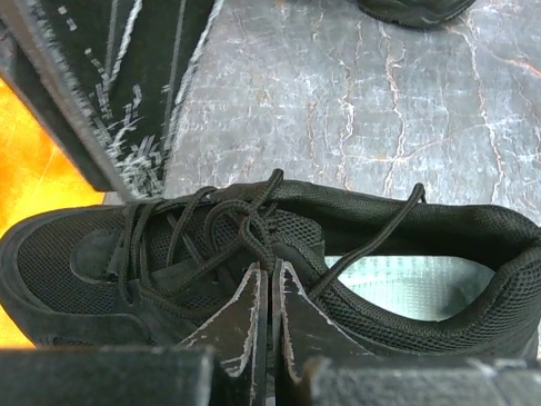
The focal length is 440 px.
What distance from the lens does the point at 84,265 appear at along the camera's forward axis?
0.668ft

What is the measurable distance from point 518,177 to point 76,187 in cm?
31.6

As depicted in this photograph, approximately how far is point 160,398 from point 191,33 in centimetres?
11.4

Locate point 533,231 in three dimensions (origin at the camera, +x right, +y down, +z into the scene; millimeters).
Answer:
(95, 10, 155)

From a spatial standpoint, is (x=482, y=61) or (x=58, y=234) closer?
(x=58, y=234)

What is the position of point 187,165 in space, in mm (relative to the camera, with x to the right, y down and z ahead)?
(-62, -28, 326)

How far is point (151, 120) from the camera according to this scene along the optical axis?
12.5 centimetres

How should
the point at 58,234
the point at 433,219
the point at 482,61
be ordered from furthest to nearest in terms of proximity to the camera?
the point at 482,61 → the point at 58,234 → the point at 433,219

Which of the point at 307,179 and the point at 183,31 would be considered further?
the point at 307,179

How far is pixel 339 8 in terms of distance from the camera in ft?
1.38

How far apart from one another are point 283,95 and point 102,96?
0.26 meters

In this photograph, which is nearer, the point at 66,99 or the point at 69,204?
the point at 66,99

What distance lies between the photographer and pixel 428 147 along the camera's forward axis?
0.32 meters

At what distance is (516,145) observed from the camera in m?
0.32

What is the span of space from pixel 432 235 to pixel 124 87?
0.14 m

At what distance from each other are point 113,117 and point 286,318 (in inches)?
2.69

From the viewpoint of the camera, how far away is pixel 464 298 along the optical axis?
204mm

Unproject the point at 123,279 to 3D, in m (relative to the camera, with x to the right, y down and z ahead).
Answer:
(-0.065, 0.034, 0.192)

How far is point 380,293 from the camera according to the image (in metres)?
0.21

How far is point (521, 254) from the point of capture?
151 mm

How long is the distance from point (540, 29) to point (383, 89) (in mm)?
167

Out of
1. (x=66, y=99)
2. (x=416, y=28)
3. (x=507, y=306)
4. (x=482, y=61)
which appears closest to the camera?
(x=66, y=99)

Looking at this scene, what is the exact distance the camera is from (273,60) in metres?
0.38
